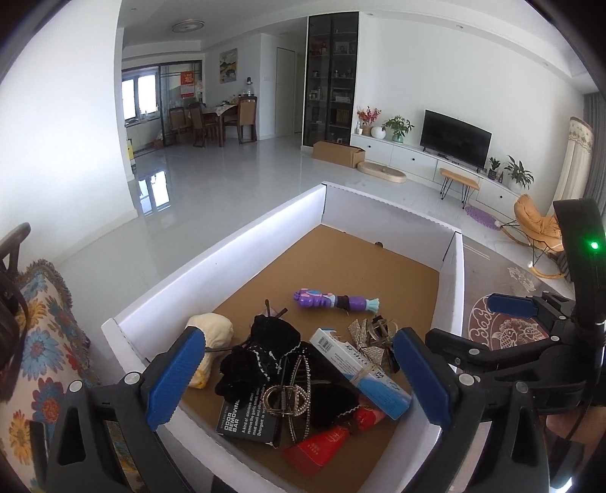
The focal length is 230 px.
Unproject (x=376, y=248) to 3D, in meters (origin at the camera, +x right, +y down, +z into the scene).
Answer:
(0.164, -0.030, 0.464)

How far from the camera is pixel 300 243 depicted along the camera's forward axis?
0.465 meters

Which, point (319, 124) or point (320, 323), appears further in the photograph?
point (319, 124)

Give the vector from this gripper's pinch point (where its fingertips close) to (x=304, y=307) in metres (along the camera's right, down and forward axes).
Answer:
(0.011, 0.031, 0.211)

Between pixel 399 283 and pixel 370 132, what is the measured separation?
3.015 metres

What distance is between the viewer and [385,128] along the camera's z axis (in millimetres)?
2510

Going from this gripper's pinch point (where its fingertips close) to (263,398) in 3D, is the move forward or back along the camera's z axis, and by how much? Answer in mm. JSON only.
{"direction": "forward", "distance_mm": 60}

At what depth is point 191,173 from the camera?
8.379 ft

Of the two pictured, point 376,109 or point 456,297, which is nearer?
point 456,297

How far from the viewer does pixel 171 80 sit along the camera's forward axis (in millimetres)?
3391

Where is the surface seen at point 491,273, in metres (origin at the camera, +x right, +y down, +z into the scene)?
(0.478, 0.025, 0.428)

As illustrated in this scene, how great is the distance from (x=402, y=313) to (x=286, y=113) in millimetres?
4815

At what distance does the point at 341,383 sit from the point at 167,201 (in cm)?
222.7

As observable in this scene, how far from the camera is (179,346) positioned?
84 mm

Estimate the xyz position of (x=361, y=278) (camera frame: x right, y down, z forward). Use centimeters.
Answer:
(11.3, 2.6, 39.7)

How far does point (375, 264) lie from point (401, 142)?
2846mm

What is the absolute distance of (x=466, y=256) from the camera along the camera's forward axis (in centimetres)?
47.4

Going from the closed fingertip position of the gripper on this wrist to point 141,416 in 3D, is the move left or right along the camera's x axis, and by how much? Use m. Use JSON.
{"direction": "left", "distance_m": 0.045}

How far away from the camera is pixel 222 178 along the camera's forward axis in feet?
7.717

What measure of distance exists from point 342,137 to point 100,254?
3.139m

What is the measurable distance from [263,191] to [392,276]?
1.856m

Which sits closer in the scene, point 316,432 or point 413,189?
point 316,432

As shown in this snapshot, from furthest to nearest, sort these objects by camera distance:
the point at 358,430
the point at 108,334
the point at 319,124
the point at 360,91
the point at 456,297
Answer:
the point at 319,124 > the point at 360,91 > the point at 456,297 > the point at 358,430 > the point at 108,334

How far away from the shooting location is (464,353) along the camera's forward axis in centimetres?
10.4

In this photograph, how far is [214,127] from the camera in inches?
141.91

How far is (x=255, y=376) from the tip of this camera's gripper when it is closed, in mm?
101

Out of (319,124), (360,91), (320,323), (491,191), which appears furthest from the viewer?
(319,124)
